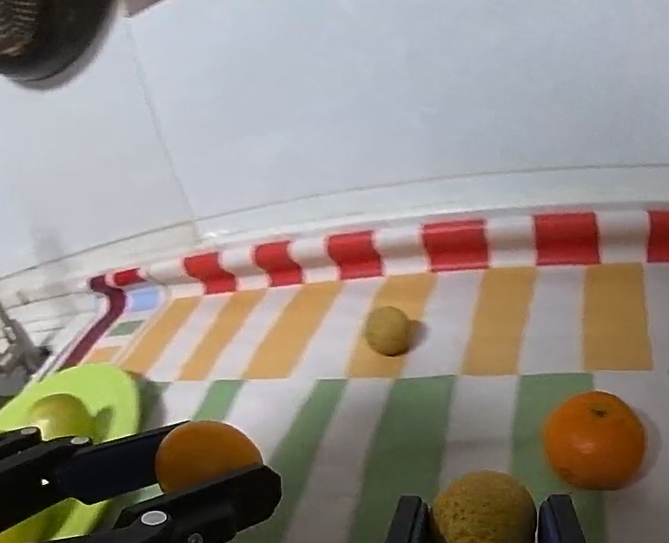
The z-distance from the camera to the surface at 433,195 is 37.2 centimeters.
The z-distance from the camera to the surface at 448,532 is 9.8 centimeters.
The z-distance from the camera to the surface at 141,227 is 48.6 centimeters.
